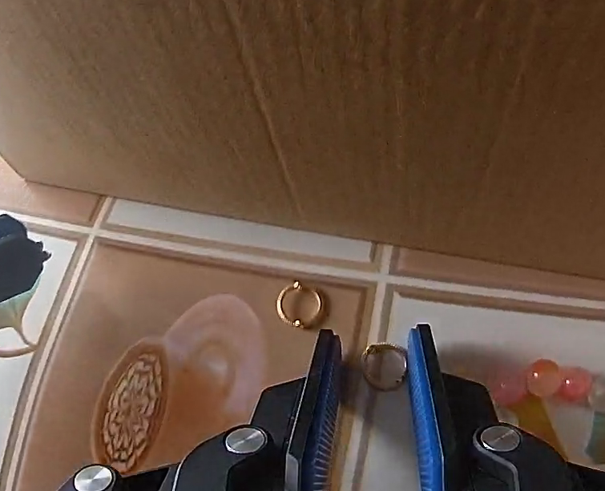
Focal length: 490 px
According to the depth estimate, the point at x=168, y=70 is 93mm from the camera.
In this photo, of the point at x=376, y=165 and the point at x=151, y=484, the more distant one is the point at x=376, y=165.
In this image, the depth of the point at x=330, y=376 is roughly 105mm.
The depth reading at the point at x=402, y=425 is 118mm.
